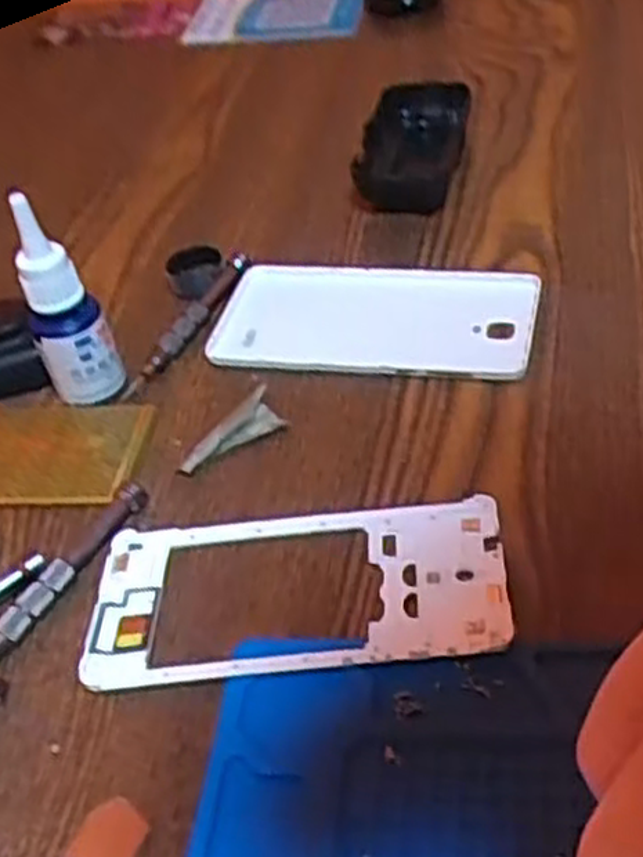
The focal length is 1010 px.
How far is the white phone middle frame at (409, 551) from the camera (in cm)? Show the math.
Edges: (90, 614), (505, 570)
Actual size ≈ 14.5 cm
Size in the image = √((505 − 90)² + (614 − 570)²) = 417 px
Distance from the camera = focal length × actual size / size in the image = 1010 × 14.5 / 417 = 35.1 cm
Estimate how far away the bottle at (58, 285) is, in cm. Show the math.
Edges: (12, 191), (101, 405)
Actual size ≈ 9.5 cm
Size in the image = √((101 − 12)² + (405 − 191)²) = 232 px
Distance from the camera = focal length × actual size / size in the image = 1010 × 9.5 / 232 = 41.4 cm
